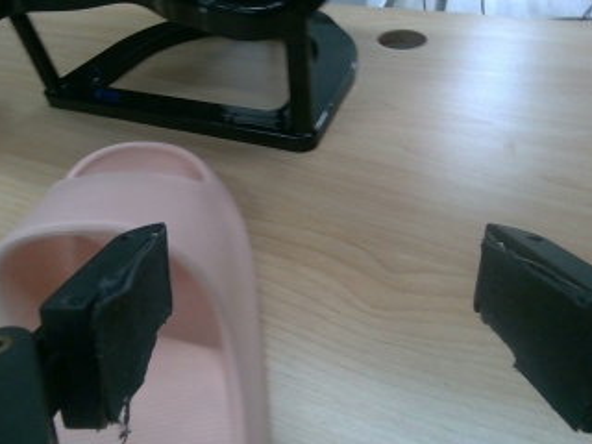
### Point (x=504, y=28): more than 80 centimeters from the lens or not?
nope

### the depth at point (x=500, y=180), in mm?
262 millimeters

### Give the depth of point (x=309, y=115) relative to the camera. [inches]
11.2 inches

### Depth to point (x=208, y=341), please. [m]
0.193 meters

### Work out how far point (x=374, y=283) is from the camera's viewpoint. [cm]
21.4 centimeters

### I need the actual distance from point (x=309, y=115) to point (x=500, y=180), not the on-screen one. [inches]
5.3 inches

